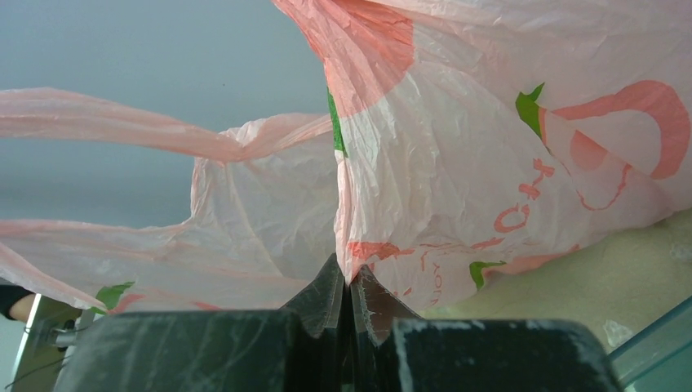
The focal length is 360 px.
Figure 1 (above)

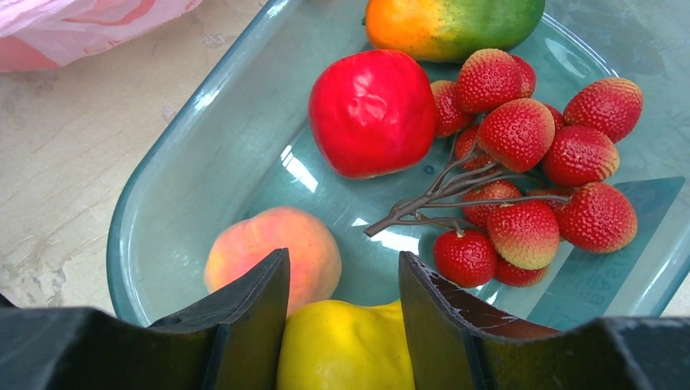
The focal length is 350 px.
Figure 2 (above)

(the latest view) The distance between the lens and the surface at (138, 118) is 27 cm.
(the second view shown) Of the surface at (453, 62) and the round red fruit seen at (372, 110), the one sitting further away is the surface at (453, 62).
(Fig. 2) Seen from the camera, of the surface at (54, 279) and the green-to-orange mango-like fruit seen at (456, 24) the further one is the surface at (54, 279).
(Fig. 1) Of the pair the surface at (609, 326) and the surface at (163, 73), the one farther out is the surface at (163, 73).
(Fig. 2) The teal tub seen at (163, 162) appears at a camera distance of 18 cm.
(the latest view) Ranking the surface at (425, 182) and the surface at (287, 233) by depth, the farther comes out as the surface at (425, 182).
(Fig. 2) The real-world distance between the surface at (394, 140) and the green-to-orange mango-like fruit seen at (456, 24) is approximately 9 cm.
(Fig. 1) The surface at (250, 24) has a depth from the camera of 42 cm.
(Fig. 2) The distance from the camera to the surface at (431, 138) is 21 cm.
